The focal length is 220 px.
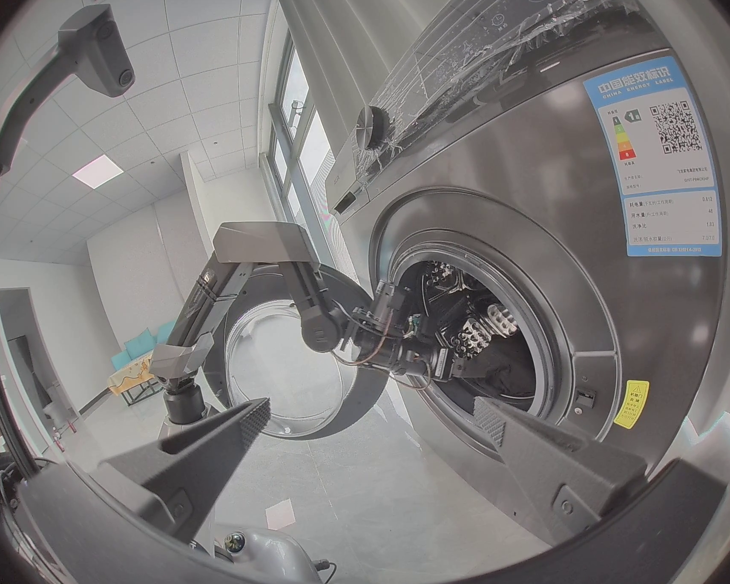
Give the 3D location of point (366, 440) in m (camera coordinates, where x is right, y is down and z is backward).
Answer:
(0.004, 0.549, -0.726)

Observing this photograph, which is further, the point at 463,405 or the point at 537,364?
the point at 463,405

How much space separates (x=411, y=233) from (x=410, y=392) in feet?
1.440

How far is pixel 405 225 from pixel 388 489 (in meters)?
0.704

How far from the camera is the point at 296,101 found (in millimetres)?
1626

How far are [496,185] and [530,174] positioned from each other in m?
0.032

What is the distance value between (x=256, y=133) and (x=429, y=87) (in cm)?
376.6

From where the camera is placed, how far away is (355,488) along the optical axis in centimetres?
54.2

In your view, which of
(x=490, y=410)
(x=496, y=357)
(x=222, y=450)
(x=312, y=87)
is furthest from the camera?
(x=312, y=87)

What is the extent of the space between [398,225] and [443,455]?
63.7cm

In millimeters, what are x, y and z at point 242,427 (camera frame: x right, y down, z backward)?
(-49, 54, -73)

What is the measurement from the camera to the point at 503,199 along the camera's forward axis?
153mm

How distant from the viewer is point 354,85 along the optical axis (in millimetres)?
748

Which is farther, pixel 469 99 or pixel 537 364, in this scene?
pixel 537 364

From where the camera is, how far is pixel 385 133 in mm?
230

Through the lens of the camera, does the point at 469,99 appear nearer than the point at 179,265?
Yes

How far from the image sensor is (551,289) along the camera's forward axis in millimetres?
149

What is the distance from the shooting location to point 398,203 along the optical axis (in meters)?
0.285

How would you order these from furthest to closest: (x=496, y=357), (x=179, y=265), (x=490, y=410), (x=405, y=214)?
(x=179, y=265)
(x=496, y=357)
(x=405, y=214)
(x=490, y=410)

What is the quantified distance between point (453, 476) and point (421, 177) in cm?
71.7

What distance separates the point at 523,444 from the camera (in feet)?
0.199

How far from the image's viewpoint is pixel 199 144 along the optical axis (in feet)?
7.571

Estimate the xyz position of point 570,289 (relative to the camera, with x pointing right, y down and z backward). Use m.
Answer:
(0.159, -0.001, -0.131)
